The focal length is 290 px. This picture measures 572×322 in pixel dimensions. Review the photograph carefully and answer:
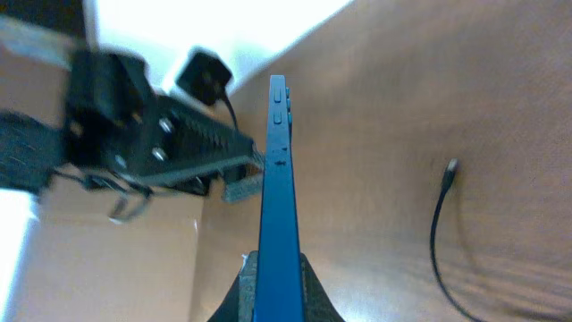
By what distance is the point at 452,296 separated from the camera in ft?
0.893

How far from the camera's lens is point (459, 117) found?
0.294 meters

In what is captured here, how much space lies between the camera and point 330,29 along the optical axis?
513 millimetres

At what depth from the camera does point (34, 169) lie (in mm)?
234

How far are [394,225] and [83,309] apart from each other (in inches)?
33.38

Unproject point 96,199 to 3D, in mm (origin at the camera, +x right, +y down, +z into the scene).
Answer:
(-521, 108, 801)

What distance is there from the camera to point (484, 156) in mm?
269

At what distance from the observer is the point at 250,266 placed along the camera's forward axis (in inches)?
3.06

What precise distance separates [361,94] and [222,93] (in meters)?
0.217

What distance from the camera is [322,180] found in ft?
1.521

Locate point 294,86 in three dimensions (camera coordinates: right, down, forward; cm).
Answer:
(2.2, -14.9, 58.7)

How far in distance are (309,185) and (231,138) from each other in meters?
0.305

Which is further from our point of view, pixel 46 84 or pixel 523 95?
pixel 46 84

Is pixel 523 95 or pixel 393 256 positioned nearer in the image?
pixel 523 95

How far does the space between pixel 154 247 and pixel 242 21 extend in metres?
0.681

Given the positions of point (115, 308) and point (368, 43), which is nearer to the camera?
point (368, 43)

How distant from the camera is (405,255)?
321mm

